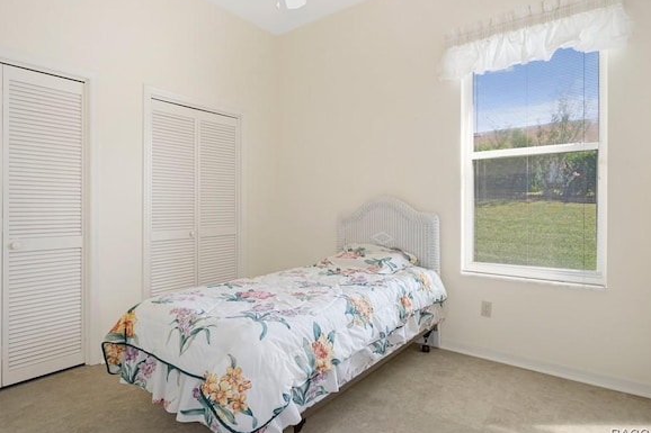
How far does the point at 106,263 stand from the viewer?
2954 millimetres

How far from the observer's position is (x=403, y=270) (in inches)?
115

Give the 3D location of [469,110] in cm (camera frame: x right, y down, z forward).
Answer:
(115, -85, 306)

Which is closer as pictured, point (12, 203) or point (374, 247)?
point (12, 203)

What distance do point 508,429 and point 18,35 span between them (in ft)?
12.2

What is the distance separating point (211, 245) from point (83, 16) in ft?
6.74

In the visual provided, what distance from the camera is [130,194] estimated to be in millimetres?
3080

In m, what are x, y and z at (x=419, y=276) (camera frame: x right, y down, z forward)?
(0.69, 0.43, 2.83)

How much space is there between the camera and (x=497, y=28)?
109 inches

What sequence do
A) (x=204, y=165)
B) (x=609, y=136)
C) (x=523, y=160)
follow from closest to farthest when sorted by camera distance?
1. (x=609, y=136)
2. (x=523, y=160)
3. (x=204, y=165)

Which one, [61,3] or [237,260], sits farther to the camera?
[237,260]

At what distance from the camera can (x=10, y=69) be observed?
8.22 ft

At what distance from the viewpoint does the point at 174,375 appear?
1.78 m

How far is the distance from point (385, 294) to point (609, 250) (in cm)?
145

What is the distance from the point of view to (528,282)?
8.93 feet

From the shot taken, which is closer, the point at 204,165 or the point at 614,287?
the point at 614,287

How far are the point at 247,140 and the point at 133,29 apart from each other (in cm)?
136

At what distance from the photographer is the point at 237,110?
3880mm

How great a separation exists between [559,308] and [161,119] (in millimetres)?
3373

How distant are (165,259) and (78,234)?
2.30 ft

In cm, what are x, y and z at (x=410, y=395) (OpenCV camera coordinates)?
(52, 108, 236)

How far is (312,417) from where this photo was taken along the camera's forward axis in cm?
213

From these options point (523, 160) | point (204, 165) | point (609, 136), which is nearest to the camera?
point (609, 136)
